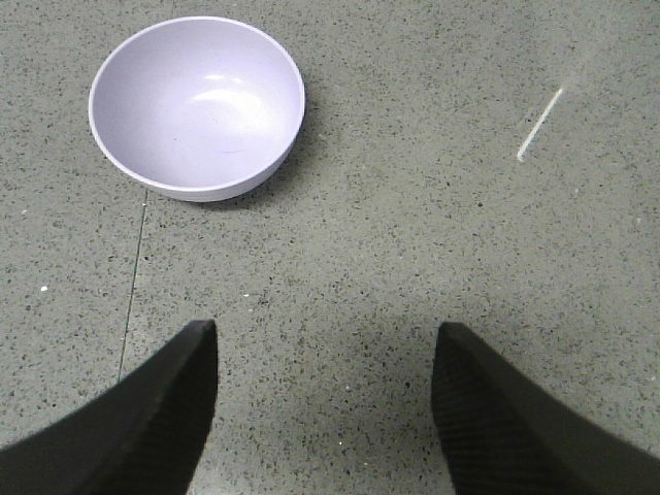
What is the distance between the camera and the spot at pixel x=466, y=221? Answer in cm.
36.1 cm.

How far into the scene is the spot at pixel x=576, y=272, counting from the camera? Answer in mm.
349 mm.

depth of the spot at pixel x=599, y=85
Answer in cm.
41.6 cm.

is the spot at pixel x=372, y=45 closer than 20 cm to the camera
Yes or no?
No.

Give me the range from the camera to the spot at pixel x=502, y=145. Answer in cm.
38.8 cm.

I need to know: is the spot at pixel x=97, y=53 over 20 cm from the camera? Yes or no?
Yes.

